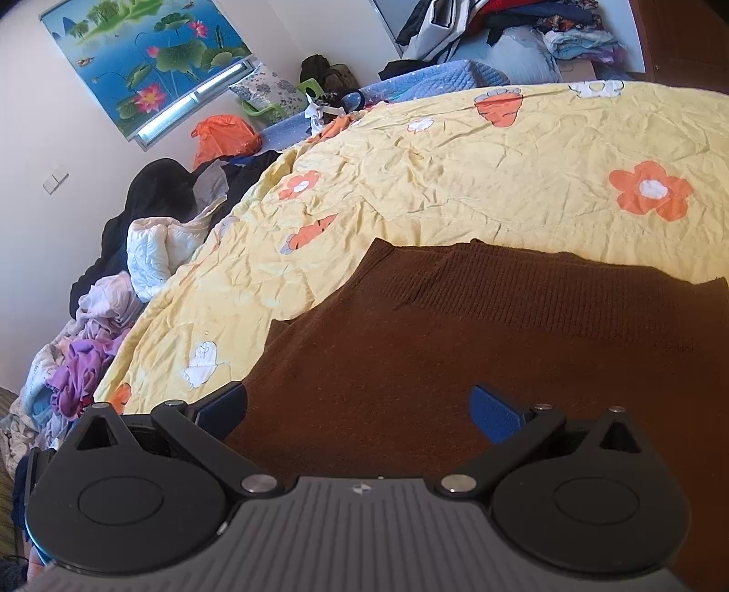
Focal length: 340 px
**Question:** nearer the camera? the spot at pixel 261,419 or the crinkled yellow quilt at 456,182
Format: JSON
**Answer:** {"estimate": "spot at pixel 261,419"}

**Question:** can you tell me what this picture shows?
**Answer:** a black gripper is over a bed with a brown knit garment laid on a yellow flowered quilt, with piles of clothes around the edges and a lotus picture on the wall.

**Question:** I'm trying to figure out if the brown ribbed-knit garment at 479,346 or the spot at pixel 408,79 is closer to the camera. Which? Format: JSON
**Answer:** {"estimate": "brown ribbed-knit garment at 479,346"}

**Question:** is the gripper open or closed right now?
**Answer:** it's open

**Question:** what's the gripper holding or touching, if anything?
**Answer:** there's nothing held between its fingers.

